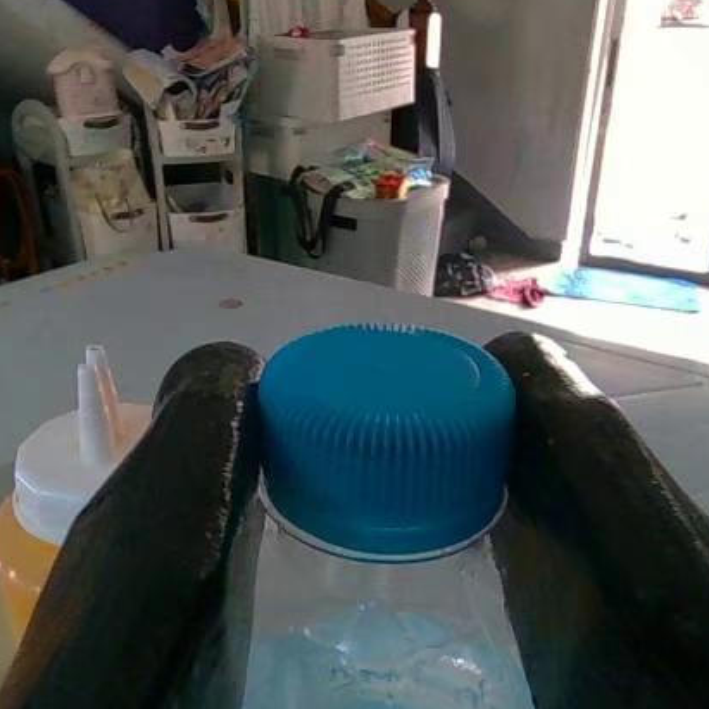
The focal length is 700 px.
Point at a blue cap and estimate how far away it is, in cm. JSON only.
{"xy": [387, 418], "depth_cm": 7.3}
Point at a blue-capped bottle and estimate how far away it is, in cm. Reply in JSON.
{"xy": [347, 556], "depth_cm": 7.6}
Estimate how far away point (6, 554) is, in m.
0.153
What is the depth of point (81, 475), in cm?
15.1
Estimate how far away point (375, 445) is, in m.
0.072
